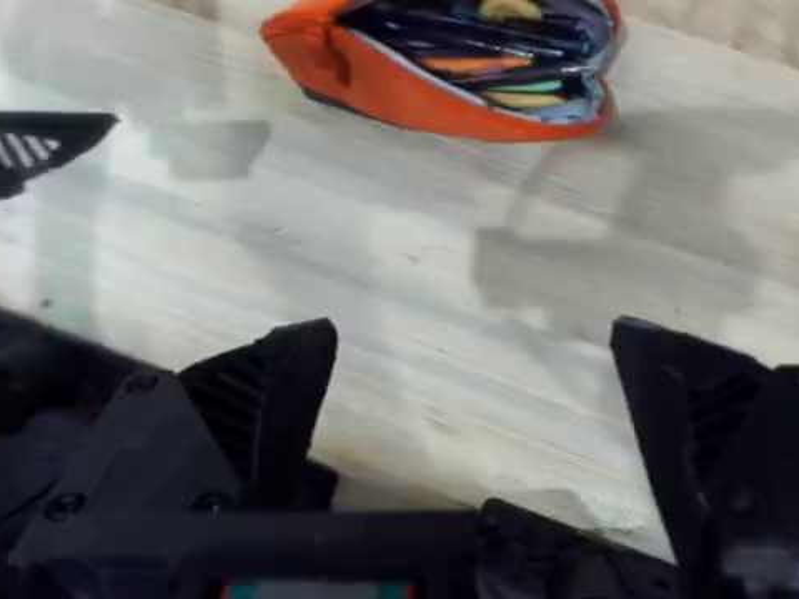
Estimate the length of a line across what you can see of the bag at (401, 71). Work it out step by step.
Real span ≈ 21.4 cm
Endpoints: (287, 71), (608, 71)
Apparent span = 608 - 287 = 321 px
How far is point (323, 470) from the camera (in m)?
0.520
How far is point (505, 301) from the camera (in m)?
0.470
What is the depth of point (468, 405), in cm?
49.4
